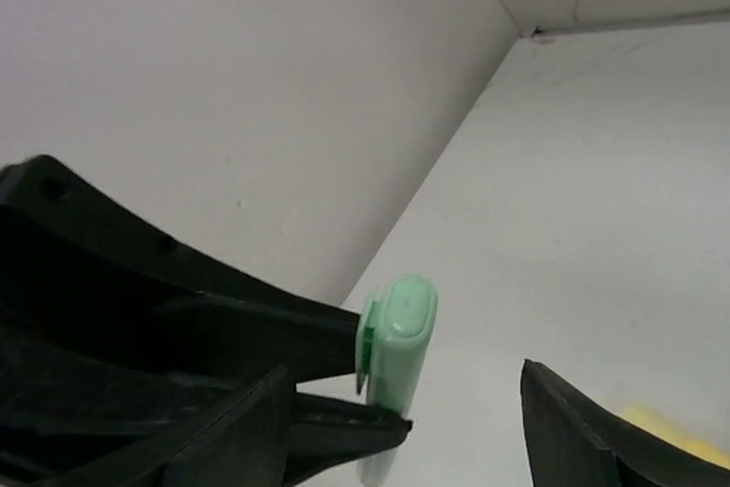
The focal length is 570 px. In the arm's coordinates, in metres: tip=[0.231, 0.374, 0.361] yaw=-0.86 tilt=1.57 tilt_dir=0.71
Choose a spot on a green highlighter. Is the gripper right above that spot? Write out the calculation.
Green highlighter: at (397, 321)
Going straight down, the gripper lands at: (406, 377)
Offset right in the image: about 0.007 m
Offset up in the image: about 0.006 m
Image right, in the arm's axes = (cos(yaw), sin(yaw)) = (cos(-0.86), sin(-0.86)) = (0.652, -0.758)
Image up, in the arm's axes = (-sin(yaw), cos(yaw)) = (0.758, 0.652)
Move = offset right * image right + offset up * image up = 0.007 * (0.652, -0.758) + 0.006 * (0.758, 0.652) = (0.009, -0.001) m
Target = tip + move = (0.231, 0.374) + (0.009, -0.001) = (0.240, 0.373) m
Distance to move = sqrt(0.009^2 + (-0.001)^2) = 0.009 m
Lined up (within 0.02 m)? 0.009 < 0.02, so yes
